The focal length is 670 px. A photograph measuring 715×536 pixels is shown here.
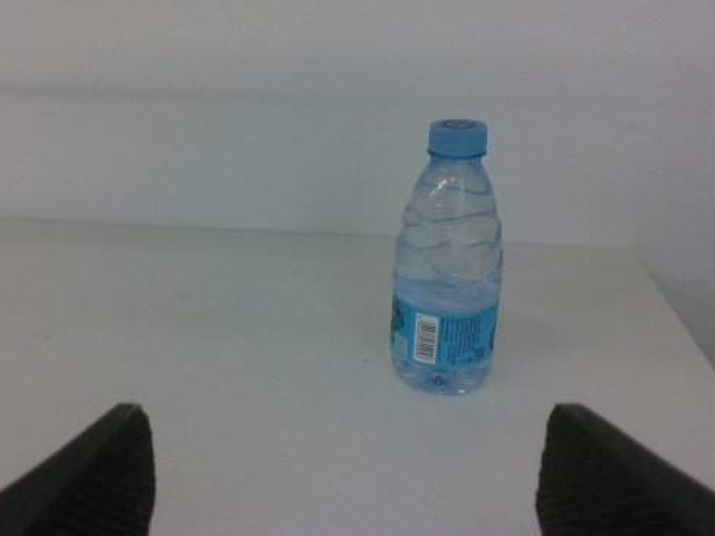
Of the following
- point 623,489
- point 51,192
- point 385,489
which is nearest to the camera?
point 623,489

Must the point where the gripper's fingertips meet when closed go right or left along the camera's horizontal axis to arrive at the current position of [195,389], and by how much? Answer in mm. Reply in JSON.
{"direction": "left", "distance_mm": 100}

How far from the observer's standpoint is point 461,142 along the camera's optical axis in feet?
1.204

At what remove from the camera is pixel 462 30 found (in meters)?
0.569

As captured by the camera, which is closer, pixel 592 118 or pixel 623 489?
pixel 623 489

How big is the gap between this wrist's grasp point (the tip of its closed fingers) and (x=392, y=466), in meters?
0.253

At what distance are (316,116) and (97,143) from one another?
21.1 cm

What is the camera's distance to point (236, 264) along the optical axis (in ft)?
1.951

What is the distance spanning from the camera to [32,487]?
84mm

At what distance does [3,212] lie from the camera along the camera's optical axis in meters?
0.661

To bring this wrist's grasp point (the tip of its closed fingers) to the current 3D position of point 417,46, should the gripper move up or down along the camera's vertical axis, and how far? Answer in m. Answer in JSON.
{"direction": "up", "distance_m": 0.219}

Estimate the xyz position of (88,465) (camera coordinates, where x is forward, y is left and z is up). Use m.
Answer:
(0.090, 0.037, -0.027)

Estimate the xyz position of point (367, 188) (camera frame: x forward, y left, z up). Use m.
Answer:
(0.633, -0.009, 0.075)

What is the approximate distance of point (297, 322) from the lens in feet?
1.644

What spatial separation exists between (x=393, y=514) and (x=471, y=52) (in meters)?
0.396

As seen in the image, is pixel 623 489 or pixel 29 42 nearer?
pixel 623 489

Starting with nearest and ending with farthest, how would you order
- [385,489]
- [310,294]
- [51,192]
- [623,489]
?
[623,489] < [385,489] < [310,294] < [51,192]

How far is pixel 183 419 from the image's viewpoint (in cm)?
39.1

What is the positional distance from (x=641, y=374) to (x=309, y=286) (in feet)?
0.827

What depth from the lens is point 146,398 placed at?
1.340 feet

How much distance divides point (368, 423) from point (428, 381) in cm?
4.8

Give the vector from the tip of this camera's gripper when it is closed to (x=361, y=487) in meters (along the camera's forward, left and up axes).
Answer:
(0.226, -0.004, -0.080)

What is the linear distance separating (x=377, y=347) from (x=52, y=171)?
382 millimetres

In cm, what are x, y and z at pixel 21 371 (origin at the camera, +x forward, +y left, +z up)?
(42.9, 22.1, -6.8)

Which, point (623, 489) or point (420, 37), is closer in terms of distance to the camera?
point (623, 489)

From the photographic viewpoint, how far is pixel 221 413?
39.7cm

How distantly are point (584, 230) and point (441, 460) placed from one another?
1.142ft
